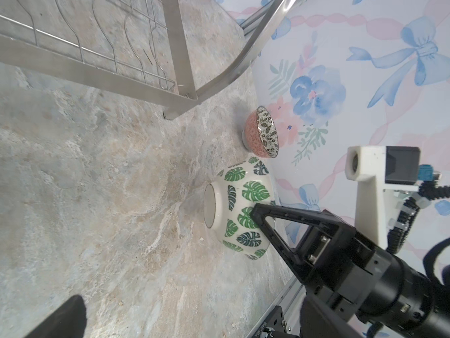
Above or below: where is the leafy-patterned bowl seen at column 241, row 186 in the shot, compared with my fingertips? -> above
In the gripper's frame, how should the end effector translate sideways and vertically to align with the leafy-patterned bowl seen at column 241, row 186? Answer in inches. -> right by 2.1, down by 1.2
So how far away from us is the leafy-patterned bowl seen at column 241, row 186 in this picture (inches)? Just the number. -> 9.8
